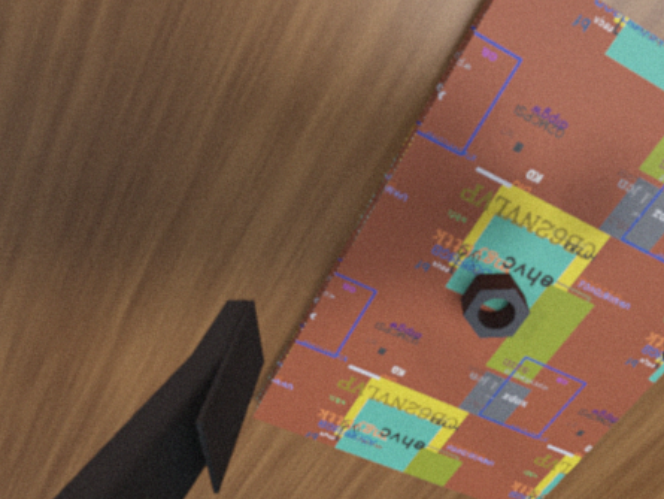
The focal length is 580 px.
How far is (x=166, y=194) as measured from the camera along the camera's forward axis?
0.200 meters

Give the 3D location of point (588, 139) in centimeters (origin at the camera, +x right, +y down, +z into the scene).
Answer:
(7.7, -3.3, 16.4)

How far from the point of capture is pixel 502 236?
0.602ft

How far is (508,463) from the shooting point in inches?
9.29

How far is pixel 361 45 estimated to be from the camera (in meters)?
0.168

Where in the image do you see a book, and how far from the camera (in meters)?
(561, 206), 0.176 meters

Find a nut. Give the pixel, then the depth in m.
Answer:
[500,317], 0.194 m

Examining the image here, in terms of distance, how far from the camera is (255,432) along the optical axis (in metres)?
0.253

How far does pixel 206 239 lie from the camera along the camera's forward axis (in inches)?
8.17

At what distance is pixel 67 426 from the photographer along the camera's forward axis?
0.853 ft

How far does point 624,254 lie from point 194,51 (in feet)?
0.489

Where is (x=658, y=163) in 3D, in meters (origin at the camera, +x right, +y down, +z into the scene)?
(0.100, -0.026, 0.165)

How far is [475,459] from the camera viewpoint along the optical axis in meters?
0.236

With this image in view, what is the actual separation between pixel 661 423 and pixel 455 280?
121 mm
